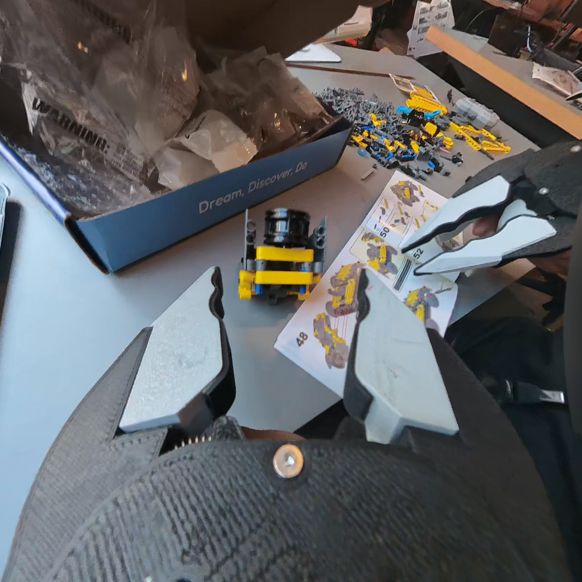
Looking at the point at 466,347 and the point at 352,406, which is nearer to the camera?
the point at 352,406

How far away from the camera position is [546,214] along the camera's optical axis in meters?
0.200

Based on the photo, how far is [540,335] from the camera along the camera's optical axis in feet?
0.911

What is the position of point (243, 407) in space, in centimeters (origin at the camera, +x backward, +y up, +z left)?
(-16.8, -8.0, 3.3)

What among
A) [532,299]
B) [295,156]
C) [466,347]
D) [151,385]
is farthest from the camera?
[532,299]

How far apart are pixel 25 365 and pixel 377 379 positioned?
0.206 meters

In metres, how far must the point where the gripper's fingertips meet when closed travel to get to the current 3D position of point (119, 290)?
0.137

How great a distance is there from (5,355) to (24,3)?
0.618 feet

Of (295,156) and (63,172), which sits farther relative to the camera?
(295,156)

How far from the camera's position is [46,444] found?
0.135m

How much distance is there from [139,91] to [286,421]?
25.0 cm

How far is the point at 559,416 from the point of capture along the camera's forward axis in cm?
21.3

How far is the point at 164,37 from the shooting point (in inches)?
7.05

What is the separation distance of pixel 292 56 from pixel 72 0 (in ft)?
1.830

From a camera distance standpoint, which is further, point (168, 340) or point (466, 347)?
point (466, 347)

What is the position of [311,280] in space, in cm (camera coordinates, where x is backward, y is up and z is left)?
(-17.1, 0.8, -1.5)

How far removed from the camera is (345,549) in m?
0.040

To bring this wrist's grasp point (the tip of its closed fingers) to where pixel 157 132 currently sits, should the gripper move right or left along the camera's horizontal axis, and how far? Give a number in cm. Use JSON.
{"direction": "left", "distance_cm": 10.3}

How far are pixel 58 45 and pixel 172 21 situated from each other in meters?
0.097

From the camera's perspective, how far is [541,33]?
7.916ft

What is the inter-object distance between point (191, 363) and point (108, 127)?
174 mm

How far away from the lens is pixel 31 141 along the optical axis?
0.170 metres

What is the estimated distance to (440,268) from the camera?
0.735 feet

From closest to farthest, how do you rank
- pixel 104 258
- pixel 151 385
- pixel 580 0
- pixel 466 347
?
pixel 151 385 → pixel 104 258 → pixel 466 347 → pixel 580 0

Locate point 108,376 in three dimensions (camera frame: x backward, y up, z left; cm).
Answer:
(-7.1, -2.5, 5.3)

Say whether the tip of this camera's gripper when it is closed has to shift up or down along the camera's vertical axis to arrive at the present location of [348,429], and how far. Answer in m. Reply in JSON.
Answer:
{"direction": "down", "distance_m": 0.048}

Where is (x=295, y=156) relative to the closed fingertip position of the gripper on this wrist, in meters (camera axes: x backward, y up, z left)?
(-0.105, 0.127, -0.005)
